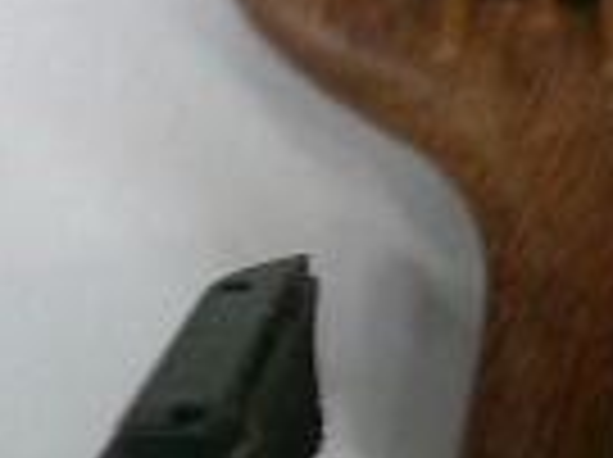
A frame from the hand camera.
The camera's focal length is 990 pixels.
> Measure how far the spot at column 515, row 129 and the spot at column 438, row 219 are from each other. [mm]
25 mm
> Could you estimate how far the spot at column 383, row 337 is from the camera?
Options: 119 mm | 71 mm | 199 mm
119 mm
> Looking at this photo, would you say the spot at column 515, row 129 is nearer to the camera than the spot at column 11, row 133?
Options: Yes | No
Yes
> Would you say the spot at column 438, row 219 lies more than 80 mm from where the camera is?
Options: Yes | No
Yes
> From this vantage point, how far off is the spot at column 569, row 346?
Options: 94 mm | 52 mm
94 mm
